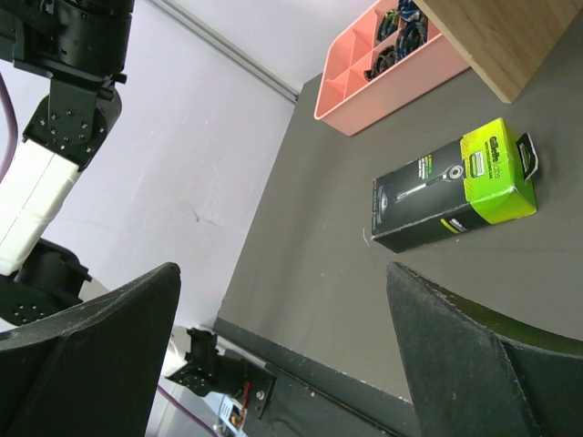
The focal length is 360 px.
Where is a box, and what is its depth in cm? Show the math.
Position in the image: (472, 184)
Edge pixels: (373, 207), (536, 160)
Size in pixels = sqrt((536 - 373)**2 + (207 - 160)**2) = 170 px
Actual size ~ 19.6 cm
Distance from the camera = focal length * actual size / size in pixels = 360 * 19.6 / 170 = 41.5 cm
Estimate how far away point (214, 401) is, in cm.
71.4
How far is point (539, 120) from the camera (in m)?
0.41
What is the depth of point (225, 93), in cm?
100.8
